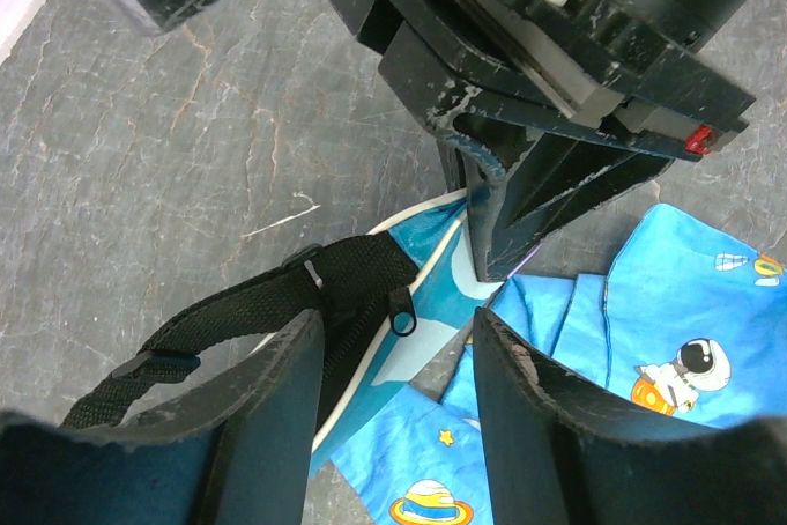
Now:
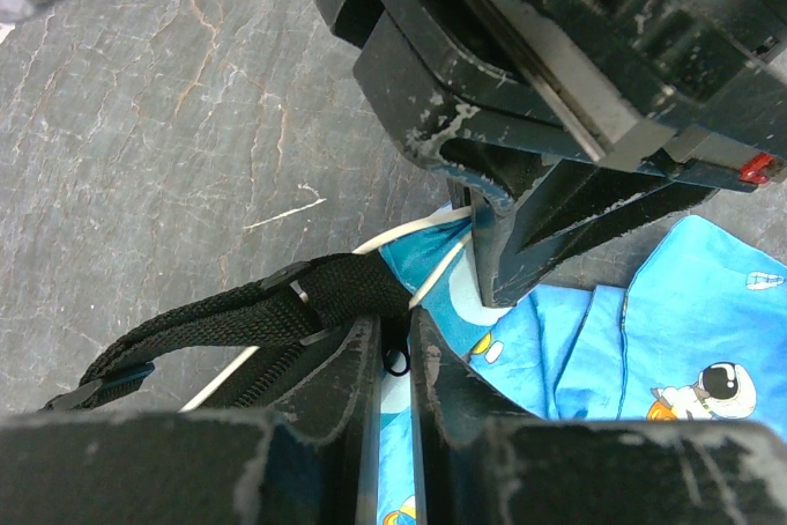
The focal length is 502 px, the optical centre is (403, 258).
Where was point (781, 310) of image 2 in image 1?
[748, 288]
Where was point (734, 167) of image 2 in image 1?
[679, 138]
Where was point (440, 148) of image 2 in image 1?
[453, 121]
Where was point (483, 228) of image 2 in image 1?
[478, 205]
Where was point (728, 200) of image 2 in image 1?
[694, 190]
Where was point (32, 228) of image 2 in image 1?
[33, 246]
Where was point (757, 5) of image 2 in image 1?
[683, 2]
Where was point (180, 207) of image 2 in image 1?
[180, 219]
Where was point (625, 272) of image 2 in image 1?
[604, 261]
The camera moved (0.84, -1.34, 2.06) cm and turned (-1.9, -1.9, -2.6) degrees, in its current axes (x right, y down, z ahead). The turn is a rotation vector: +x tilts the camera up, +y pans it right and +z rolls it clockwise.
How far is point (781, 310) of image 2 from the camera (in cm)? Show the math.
Match in image 1: (748, 288)
Lens distortion: small
Corrected for the turn = (748, 288) rotated by (1.9, 1.9, 2.6) degrees = (771, 288)
Disparity in y = 288 - 310 = -22 px
Pixels from centre = 288 - 258 = 30 px
Depth = (focal length * move down - pixels from centre * move ahead) / disparity = (502 * (-1.34) - 30 * 2.06) / (-22) = (-672.68 - 61.8) / (-22) = -734.48 / (-22) = 33.4 cm
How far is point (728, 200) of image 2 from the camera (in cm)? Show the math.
Match in image 1: (694, 190)
Lens distortion: small
Corrected for the turn = (694, 190) rotated by (1.9, 1.9, 2.6) degrees = (721, 185)
Disparity in y = 185 - 200 = -15 px
Pixels from centre = 185 - 258 = -73 px
Depth = (focal length * move down - pixels from centre * move ahead) / disparity = (502 * (-1.34) - (-73) * 2.06) / (-15) = (-672.68 - (-150.38)) / (-15) = -522.3 / (-15) = 34.8 cm
